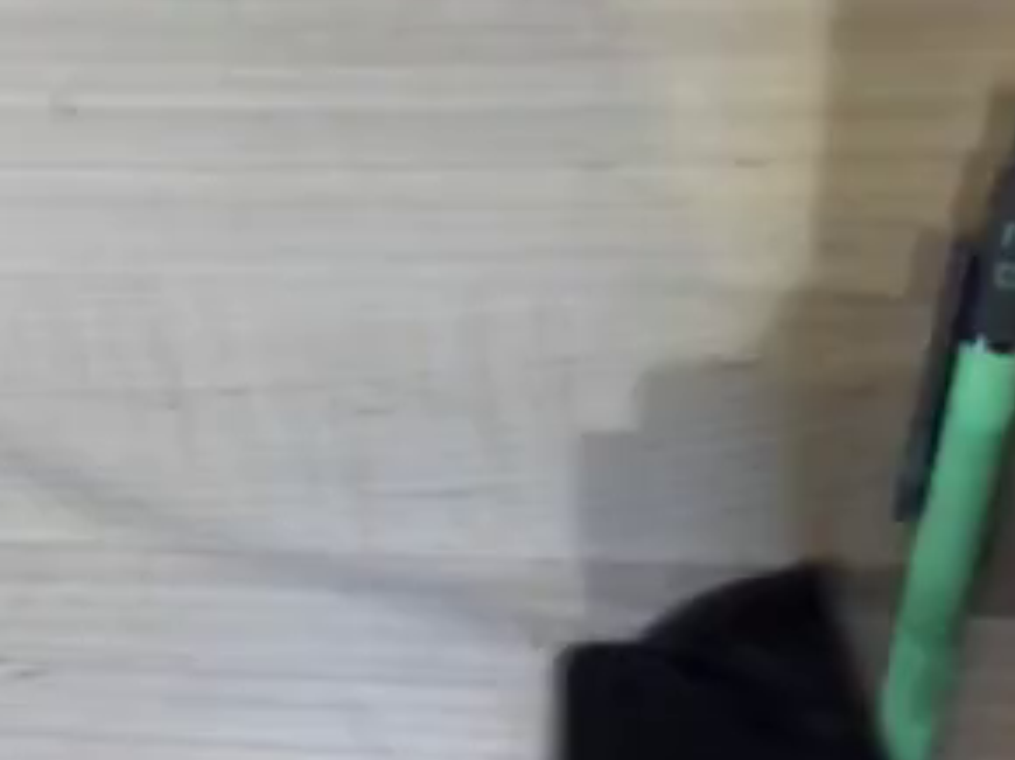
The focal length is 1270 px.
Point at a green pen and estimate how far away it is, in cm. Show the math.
Position in the image: (1002, 267)
Edges: (912, 436), (1004, 457)
Apparent size = sqrt((1004 - 912)**2 + (457 - 436)**2) = 94 px
Actual size ~ 1.4 cm
Distance from the camera = focal length * actual size / apparent size = 1270 * 1.4 / 94 = 18.9 cm
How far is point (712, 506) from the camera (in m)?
0.202
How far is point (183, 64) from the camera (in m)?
0.170
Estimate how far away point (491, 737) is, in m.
0.225
